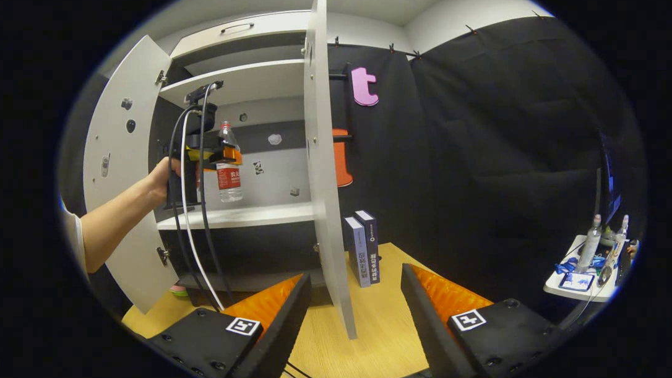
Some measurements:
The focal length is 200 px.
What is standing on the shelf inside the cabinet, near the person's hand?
It is a clear plastic bottle with a red label.
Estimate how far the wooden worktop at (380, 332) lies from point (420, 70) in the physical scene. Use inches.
~58.9 inches.
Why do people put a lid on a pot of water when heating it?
A lid traps heat and steam, so the water boils sooner.
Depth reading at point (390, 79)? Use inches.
~38.5 inches.
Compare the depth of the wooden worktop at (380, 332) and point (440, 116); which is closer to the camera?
The wooden worktop at (380, 332).
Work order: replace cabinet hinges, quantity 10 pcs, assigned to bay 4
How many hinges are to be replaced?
10 pcs
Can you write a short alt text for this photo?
A hand holds a device with cables inside an open white cabinet, seen from above a gripper's black and orange jaws.
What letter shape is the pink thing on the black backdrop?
It is shaped like a lowercase letter t.
